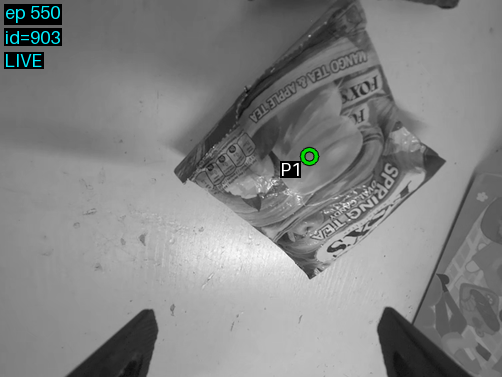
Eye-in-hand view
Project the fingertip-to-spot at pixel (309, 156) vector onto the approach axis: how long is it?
6.2 cm.
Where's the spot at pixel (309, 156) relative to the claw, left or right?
Right.
